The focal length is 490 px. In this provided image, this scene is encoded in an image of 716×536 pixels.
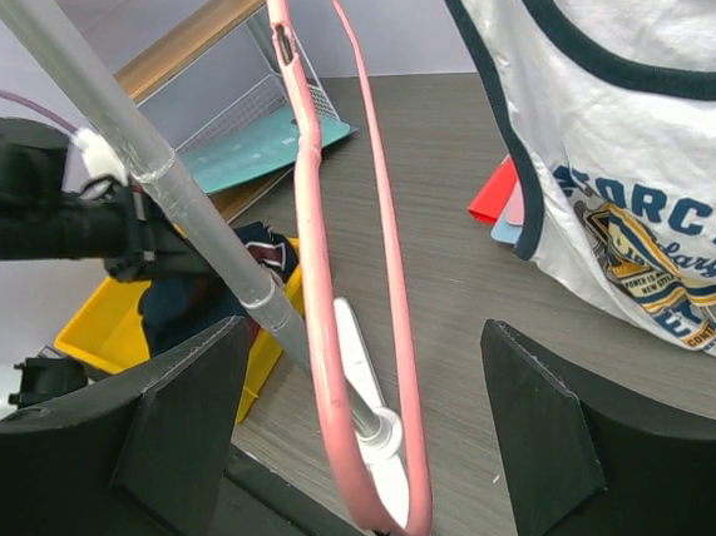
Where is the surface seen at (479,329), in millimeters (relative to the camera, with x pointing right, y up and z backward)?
(130, -66, -522)

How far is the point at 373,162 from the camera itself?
79.3 centimetres

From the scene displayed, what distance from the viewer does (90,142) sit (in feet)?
1.552

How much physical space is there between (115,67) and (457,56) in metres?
0.580

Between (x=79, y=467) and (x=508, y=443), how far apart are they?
9.4cm

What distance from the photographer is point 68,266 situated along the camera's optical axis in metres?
0.842

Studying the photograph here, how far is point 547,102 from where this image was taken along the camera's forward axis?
0.310 m

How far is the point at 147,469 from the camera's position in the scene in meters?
0.084

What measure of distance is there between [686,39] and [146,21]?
84.7cm

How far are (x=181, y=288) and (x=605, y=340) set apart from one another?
45.9 centimetres

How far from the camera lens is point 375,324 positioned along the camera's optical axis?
0.585 meters

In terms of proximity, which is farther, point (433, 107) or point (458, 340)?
point (433, 107)

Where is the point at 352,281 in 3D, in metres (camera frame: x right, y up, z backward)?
(-0.006, -0.017, -0.644)

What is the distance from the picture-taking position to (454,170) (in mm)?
699

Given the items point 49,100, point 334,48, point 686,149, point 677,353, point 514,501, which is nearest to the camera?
point 514,501

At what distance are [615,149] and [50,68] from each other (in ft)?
0.974

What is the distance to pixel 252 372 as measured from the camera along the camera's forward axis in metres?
0.570

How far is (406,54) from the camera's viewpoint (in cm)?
90.0

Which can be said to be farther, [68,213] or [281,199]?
[281,199]

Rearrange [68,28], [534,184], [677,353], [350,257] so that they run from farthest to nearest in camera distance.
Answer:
[350,257] > [677,353] > [534,184] > [68,28]

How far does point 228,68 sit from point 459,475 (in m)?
0.851

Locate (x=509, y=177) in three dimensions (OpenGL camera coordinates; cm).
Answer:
(19.4, 11.6, -62.1)

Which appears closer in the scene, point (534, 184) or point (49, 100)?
point (534, 184)
